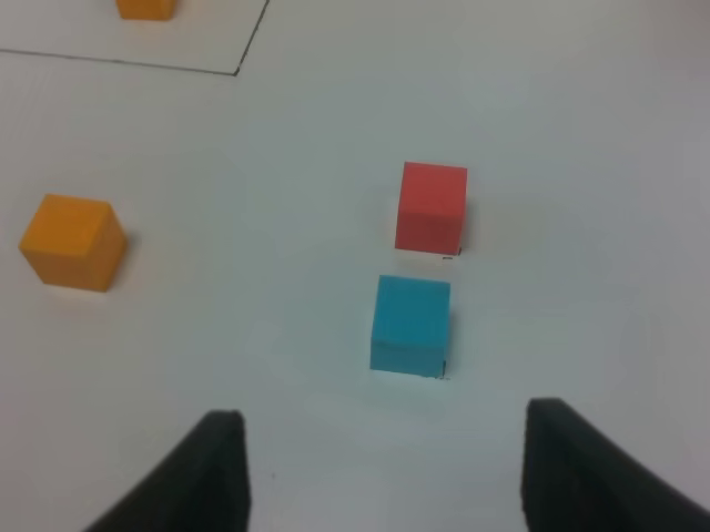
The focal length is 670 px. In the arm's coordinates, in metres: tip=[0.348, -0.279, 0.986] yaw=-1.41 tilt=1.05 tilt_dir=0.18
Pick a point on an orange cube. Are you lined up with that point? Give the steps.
Orange cube: at (71, 241)
Spot straight below the gripper: below the picture
Error right in the picture: about -0.166 m
Error up in the picture: about 0.206 m
Picture right, in the arm's axes = (cos(yaw), sin(yaw)) = (cos(-1.41), sin(-1.41)) = (0.160, -0.987)
Picture up, in the arm's axes = (-sin(yaw), cos(yaw)) = (0.987, 0.160)
Move = error right * picture right + error up * picture up = -0.166 * (0.160, -0.987) + 0.206 * (0.987, 0.160) = (0.177, 0.197) m
New position = tip + move = (0.348, -0.279) + (0.177, 0.197) = (0.525, -0.082) m
Distance to move = sqrt(0.177^2 + 0.197^2) = 0.265 m
Lined up (within 0.02 m)? 0.265 >= 0.02, so no
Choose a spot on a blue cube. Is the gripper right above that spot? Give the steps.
Blue cube: at (412, 324)
Spot straight below the gripper: below the picture
Error right in the picture: about 0.027 m
Error up in the picture: about 0.150 m
Picture right, in the arm's axes = (cos(yaw), sin(yaw)) = (cos(-1.41), sin(-1.41)) = (0.160, -0.987)
Picture up, in the arm's axes = (-sin(yaw), cos(yaw)) = (0.987, 0.160)
Move = error right * picture right + error up * picture up = 0.027 * (0.160, -0.987) + 0.150 * (0.987, 0.160) = (0.152, -0.003) m
New position = tip + move = (0.348, -0.279) + (0.152, -0.003) = (0.500, -0.282) m
Distance to move = sqrt(0.152^2 + (-0.003)^2) = 0.152 m
Lined up (within 0.02 m)? 0.152 >= 0.02, so no
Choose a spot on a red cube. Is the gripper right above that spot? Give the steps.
Red cube: at (433, 205)
Spot straight below the gripper: below the picture
Error right in the picture: about 0.046 m
Error up in the picture: about 0.230 m
Picture right, in the arm's axes = (cos(yaw), sin(yaw)) = (cos(-1.41), sin(-1.41)) = (0.160, -0.987)
Picture up, in the arm's axes = (-sin(yaw), cos(yaw)) = (0.987, 0.160)
Move = error right * picture right + error up * picture up = 0.046 * (0.160, -0.987) + 0.230 * (0.987, 0.160) = (0.234, -0.009) m
New position = tip + move = (0.348, -0.279) + (0.234, -0.009) = (0.582, -0.288) m
Distance to move = sqrt(0.234^2 + (-0.009)^2) = 0.234 m
Lined up (within 0.02 m)? 0.234 >= 0.02, so no
